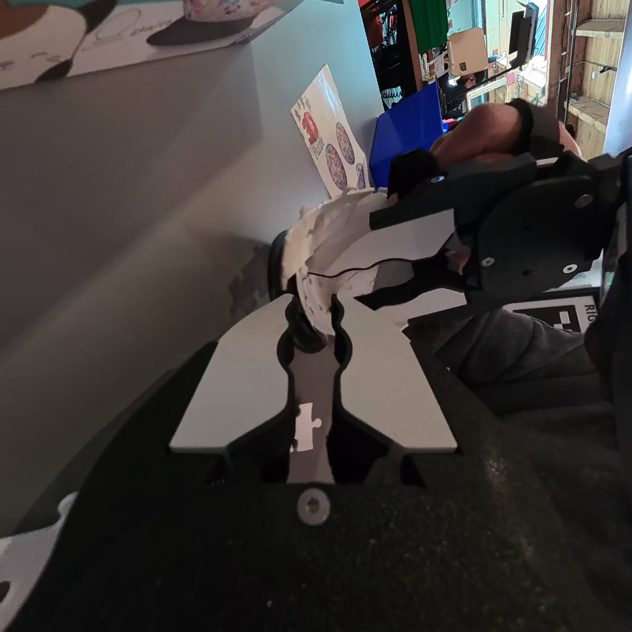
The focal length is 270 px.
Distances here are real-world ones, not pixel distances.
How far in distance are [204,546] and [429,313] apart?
175mm

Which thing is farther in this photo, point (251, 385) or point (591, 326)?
point (591, 326)

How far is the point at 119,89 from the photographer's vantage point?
10.2 centimetres

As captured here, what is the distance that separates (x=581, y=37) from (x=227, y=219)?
7832 mm

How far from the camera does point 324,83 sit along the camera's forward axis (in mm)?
291

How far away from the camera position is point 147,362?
0.324 ft

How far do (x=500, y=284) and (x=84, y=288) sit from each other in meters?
0.192

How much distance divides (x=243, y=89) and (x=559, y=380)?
1.753 ft

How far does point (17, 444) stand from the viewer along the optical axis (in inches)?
2.72

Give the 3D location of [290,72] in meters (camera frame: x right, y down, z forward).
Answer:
(-0.021, -0.199, 0.225)

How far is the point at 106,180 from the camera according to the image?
0.095m

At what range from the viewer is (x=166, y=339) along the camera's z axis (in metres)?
0.106

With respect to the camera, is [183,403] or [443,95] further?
[443,95]

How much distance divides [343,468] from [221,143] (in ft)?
0.731

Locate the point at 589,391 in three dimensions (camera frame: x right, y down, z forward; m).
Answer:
(0.386, 0.107, 0.385)

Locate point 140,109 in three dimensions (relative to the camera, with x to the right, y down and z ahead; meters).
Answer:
(-0.069, -0.081, 0.108)

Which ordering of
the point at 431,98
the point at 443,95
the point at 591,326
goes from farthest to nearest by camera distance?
the point at 443,95 → the point at 431,98 → the point at 591,326

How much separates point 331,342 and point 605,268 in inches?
5.30

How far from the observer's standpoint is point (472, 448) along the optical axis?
62 mm

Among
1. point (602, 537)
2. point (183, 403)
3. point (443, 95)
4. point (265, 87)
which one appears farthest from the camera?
point (443, 95)

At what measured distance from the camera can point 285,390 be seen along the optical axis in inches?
3.00

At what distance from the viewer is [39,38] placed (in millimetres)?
64
